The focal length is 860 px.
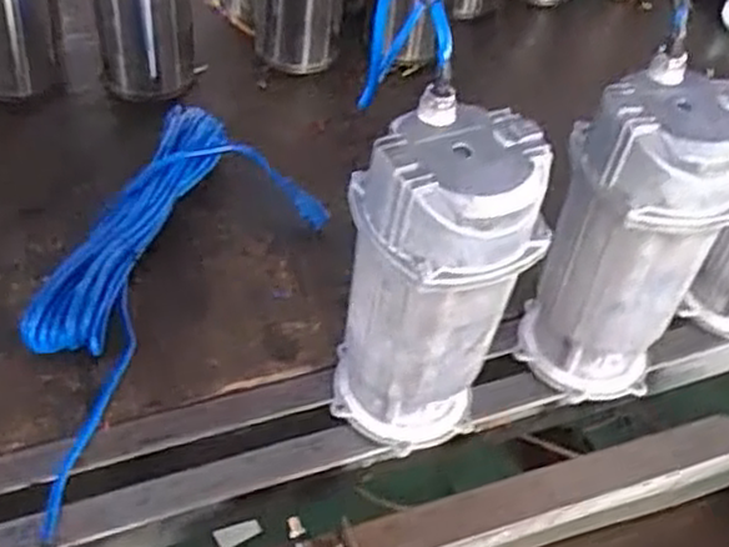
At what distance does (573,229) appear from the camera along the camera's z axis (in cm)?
75.0

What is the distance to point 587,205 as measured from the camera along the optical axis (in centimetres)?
71.7

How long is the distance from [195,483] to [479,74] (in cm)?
80.1

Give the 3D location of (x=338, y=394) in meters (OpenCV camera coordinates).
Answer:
(-0.024, 0.113, 0.801)

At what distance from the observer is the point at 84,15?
1.10 meters

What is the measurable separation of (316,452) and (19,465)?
0.26 meters

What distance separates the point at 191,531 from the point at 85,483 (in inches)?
3.98

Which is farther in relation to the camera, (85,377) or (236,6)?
(236,6)

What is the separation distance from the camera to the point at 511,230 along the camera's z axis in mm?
592

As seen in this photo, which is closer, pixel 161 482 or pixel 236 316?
pixel 161 482

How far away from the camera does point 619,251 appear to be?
0.71 m

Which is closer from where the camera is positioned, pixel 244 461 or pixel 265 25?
pixel 244 461

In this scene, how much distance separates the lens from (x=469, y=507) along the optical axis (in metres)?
0.75

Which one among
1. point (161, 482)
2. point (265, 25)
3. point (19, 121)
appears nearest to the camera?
point (161, 482)

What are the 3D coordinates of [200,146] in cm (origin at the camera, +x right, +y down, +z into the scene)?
(-18.6, -14.3, 96.2)

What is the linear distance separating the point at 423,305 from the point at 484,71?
751 mm

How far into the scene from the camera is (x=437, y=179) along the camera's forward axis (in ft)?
1.89

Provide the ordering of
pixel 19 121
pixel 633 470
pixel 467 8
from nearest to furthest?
1. pixel 633 470
2. pixel 19 121
3. pixel 467 8

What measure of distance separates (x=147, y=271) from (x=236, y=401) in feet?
0.69

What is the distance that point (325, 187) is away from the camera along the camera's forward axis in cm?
113.2

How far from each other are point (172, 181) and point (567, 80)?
91.5cm

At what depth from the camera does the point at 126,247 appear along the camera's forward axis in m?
0.86

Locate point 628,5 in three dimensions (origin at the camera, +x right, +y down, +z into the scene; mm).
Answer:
(450, -457, 1484)
